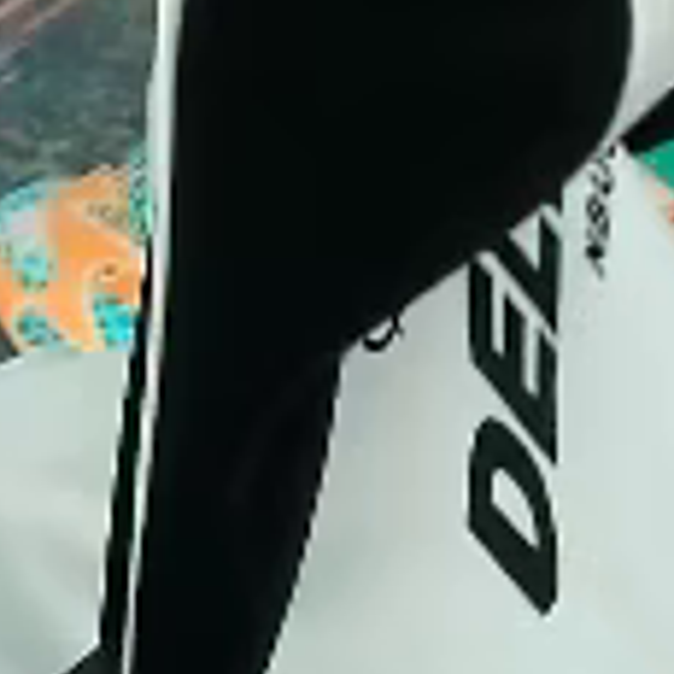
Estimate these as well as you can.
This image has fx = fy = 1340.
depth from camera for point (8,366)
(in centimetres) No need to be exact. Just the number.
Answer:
56
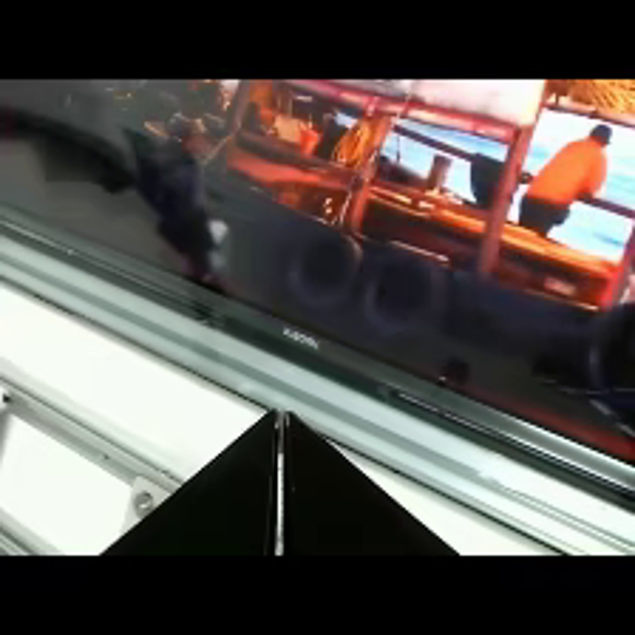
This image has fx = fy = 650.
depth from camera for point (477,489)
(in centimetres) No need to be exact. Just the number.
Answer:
41
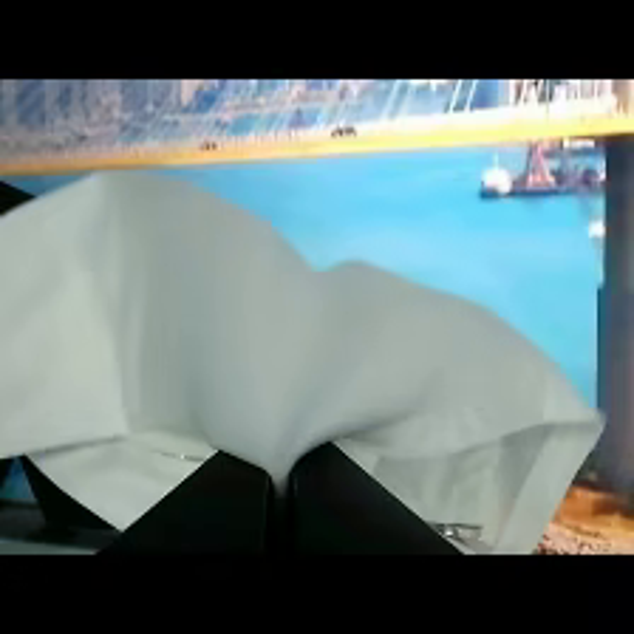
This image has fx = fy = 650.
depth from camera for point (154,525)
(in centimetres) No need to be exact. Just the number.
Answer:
15
